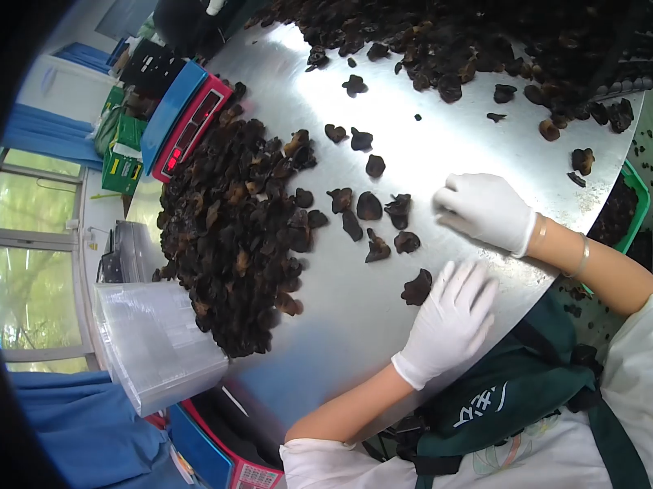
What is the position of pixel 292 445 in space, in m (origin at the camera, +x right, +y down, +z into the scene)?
(-0.062, 0.274, 0.262)

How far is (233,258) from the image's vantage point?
0.421 metres

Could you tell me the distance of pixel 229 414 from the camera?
1.476ft

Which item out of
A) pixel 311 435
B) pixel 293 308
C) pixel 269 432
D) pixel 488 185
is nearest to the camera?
pixel 488 185

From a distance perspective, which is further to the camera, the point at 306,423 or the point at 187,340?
the point at 187,340

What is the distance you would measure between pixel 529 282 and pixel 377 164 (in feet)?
0.862

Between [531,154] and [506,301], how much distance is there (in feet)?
0.671

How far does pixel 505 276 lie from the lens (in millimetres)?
251

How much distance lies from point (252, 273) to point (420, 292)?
27.1 cm

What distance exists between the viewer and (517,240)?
213 mm

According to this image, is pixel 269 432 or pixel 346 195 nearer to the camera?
pixel 346 195

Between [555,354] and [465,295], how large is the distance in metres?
0.221

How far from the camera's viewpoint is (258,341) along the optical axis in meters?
0.410

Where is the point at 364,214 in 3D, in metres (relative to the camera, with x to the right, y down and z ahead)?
(0.051, -0.041, 0.333)

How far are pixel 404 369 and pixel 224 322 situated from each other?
0.335m

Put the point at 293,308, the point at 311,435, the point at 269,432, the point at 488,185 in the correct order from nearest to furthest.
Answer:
the point at 488,185 < the point at 311,435 < the point at 293,308 < the point at 269,432

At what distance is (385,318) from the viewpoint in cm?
32.1

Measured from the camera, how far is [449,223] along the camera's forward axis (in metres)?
0.276

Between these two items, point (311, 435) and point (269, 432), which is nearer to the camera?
point (311, 435)

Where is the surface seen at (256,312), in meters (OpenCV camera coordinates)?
(-0.122, 0.113, 0.405)

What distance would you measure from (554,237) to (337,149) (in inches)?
12.84

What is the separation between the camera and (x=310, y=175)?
0.395 m

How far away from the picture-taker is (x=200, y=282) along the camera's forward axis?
0.427m
